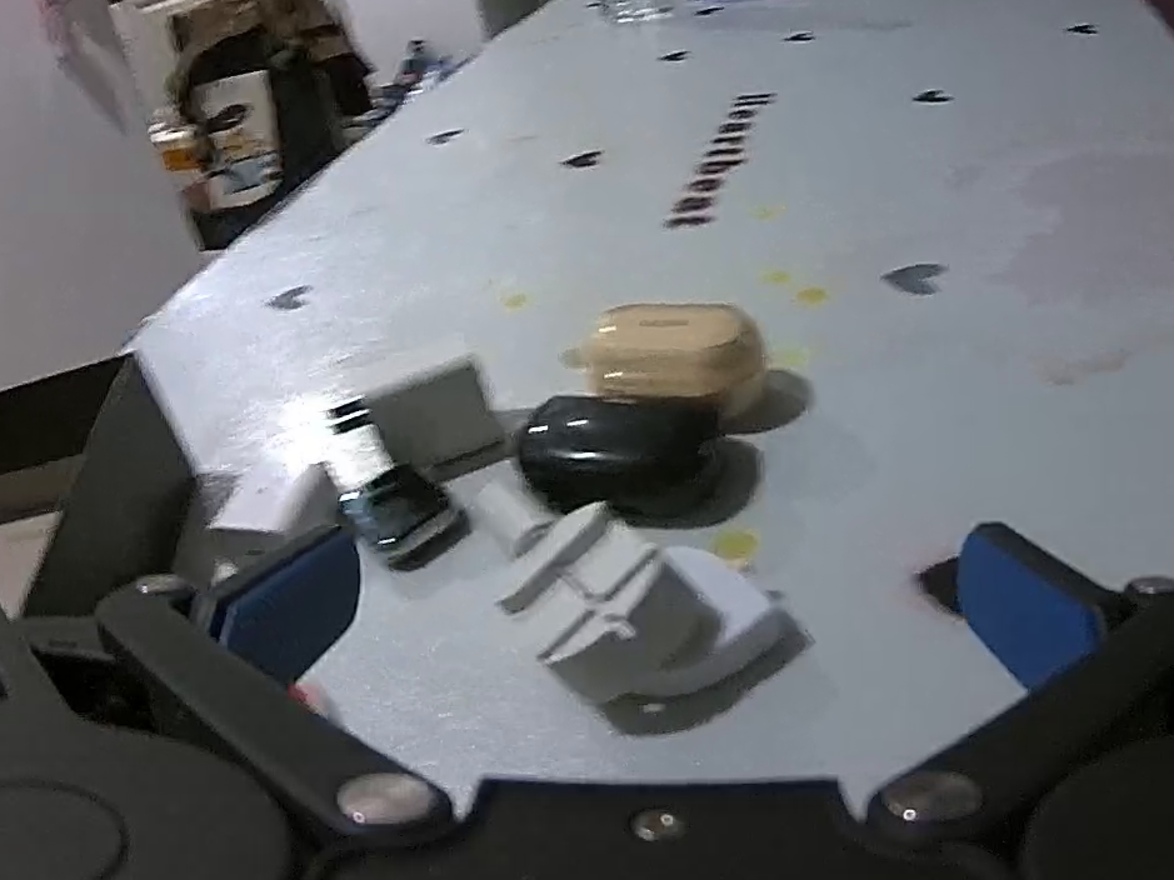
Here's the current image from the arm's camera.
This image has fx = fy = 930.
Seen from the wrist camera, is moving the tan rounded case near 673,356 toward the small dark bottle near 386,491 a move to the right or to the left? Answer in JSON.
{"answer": "left"}
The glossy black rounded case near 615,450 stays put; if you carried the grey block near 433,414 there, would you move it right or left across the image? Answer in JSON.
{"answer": "right"}
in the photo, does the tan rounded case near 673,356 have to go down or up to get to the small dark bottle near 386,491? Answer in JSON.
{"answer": "down"}
